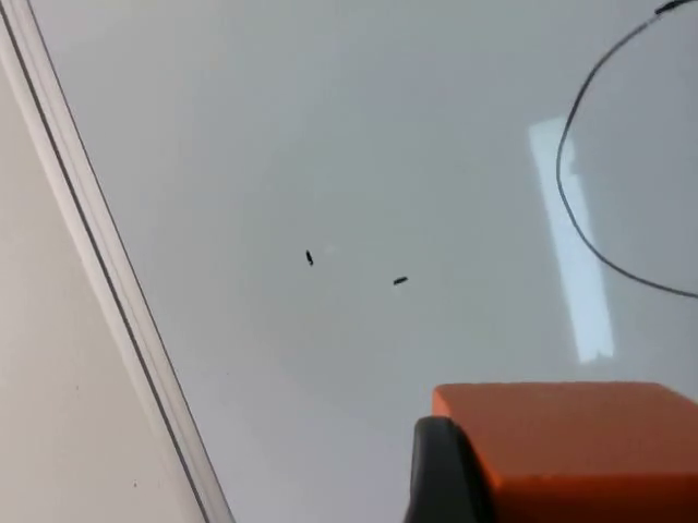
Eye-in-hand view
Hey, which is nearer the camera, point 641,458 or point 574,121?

point 641,458

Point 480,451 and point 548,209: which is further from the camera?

point 548,209

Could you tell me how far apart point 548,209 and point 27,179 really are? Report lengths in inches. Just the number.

8.3

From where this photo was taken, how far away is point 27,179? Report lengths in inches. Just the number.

10.6

